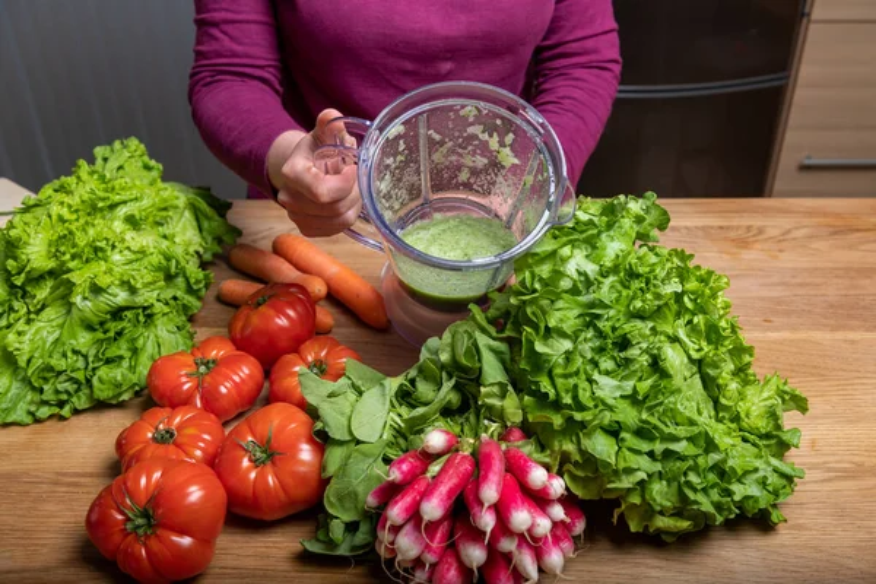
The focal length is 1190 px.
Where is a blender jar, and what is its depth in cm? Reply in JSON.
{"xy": [454, 187], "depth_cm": 93.8}
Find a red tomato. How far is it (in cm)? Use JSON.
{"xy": [272, 463], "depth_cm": 81.5}
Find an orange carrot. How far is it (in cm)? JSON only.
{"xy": [335, 278], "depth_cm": 99.3}
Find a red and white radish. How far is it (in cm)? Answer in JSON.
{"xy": [489, 470], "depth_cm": 75.9}
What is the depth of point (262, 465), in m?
0.817
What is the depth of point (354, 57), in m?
1.016
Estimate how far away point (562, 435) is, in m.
0.784
